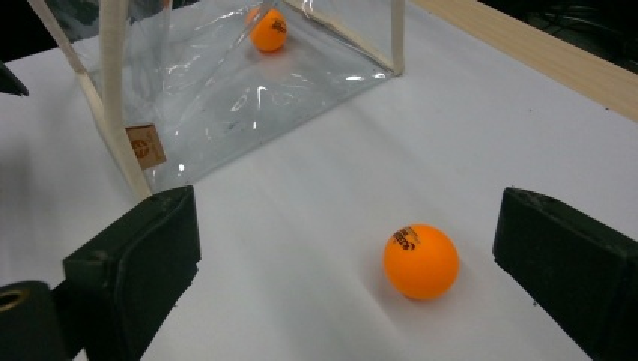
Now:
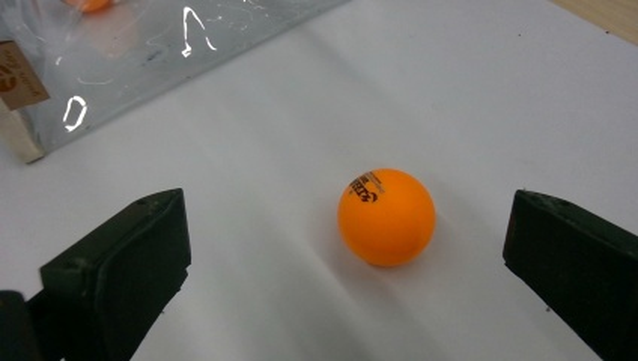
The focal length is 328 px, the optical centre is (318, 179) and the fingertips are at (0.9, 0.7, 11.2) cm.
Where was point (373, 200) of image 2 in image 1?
[411, 248]
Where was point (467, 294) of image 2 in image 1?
[486, 324]
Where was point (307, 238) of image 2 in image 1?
[359, 277]
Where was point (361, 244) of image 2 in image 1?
[402, 282]
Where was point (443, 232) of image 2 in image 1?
[466, 274]
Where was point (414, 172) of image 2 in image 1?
[443, 227]
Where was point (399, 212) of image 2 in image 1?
[431, 258]
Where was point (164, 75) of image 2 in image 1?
[242, 141]
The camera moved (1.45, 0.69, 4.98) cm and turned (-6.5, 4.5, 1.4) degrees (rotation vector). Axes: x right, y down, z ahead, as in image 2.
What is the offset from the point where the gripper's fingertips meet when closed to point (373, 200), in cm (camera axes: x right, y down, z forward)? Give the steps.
Same point in image 1: (411, 248)
Lens distortion: small, but the parallax is too slight for a reliable depth
Estimated depth ≈ 12.1 cm
Right of the camera = (x − centre x) × depth ÷ focal length = (373 − 318) × 12.1 ÷ 328 = 2.0 cm
Down from the camera = (y − centre y) × depth ÷ focal length = (200 − 179) × 12.1 ÷ 328 = 0.8 cm
Offset = (right, down, depth) − fingertips = (2.0, 0.8, 12.1) − (0.9, 0.7, 11.2) = (1.1, 0.1, 0.9) cm
Is that point where the fingertips would close? maybe
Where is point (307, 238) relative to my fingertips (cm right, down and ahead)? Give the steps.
Same point in image 1: (359, 277)
Lens distortion: small
With the camera's turn undone = (359, 277) rotated by (6.5, -4.5, -1.4) degrees = (334, 236)
Disparity in x = 334 − 307 = 27 px
Pixels from centre = 334 − 318 = 16 px
Depth = (focal length × move right − pixels from centre × move ahead) ÷ disparity = (328 × 1.45 − 16 × 4.98) ÷ 27 = (475.6 − 79.68) ÷ 27 = 395.92 ÷ 27 = 14.7 cm
Right of the camera = (x − centre x) × depth ÷ focal length = (307 − 318) × 14.7 ÷ 328 = -0.5 cm
Down from the camera = (y − centre y) × depth ÷ focal length = (238 − 179) × 14.7 ÷ 328 = 2.6 cm
Offset = (right, down, depth) − fingertips = (-0.5, 2.6, 14.7) − (0.9, 0.7, 11.2) = (-1.4, 1.9, 3.5) cm
Is that point where the fingertips would close? no
